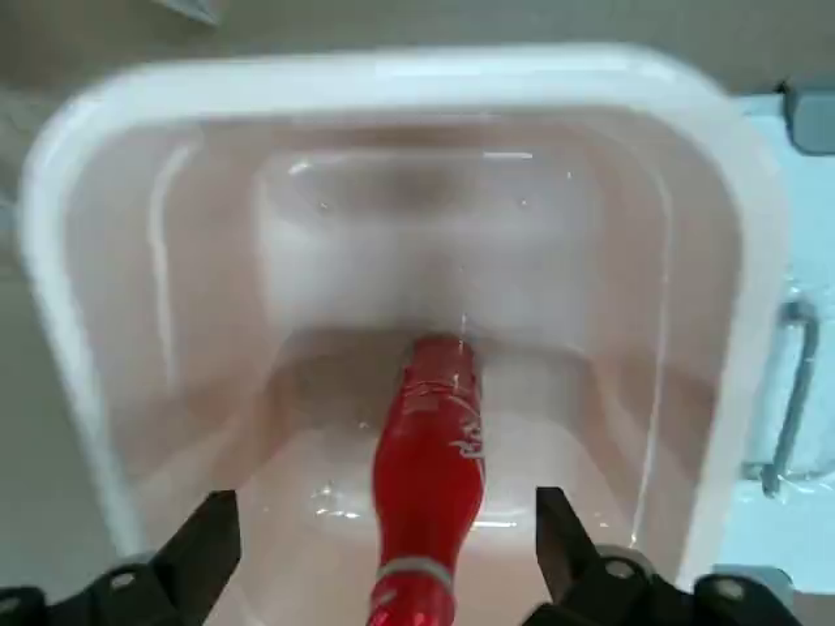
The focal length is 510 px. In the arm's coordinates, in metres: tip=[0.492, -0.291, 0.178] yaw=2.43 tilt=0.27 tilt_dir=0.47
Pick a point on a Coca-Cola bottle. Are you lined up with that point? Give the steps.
Coca-Cola bottle: at (428, 450)
Going straight down, the gripper lands at: (432, 311)
Offset right in the image ≈ 0.006 m
Offset up in the image ≈ -0.025 m
Image right, in the arm's axes = (cos(yaw), sin(yaw)) = (cos(2.43), sin(2.43)) = (-0.757, 0.653)
Image up, in the arm's axes = (-sin(yaw), cos(yaw)) = (-0.653, -0.757)
Move = offset right · image right + offset up · image up = 0.006 · (-0.757, 0.653) + (-0.025) · (-0.653, -0.757) = (0.012, 0.023) m
Goal = tip + move = (0.492, -0.291) + (0.012, 0.023) = (0.504, -0.268) m
Length of the move = √(0.012² + 0.023²) = 0.026 m
Lined up (within 0.02 m)? 0.026 ≥ 0.02, so no
